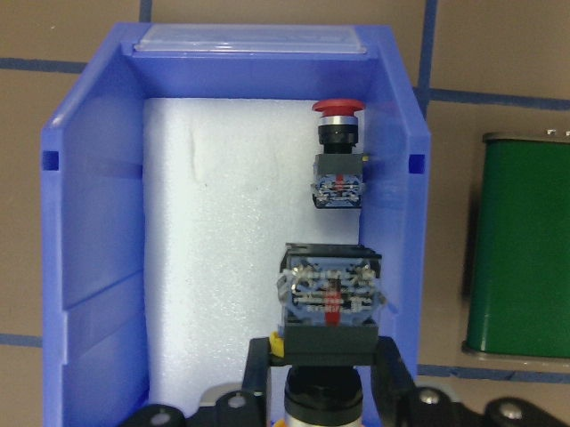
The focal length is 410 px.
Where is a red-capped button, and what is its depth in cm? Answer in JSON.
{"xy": [331, 107], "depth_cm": 29.8}
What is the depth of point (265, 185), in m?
0.323
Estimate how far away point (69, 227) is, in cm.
23.5
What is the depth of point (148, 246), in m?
0.325
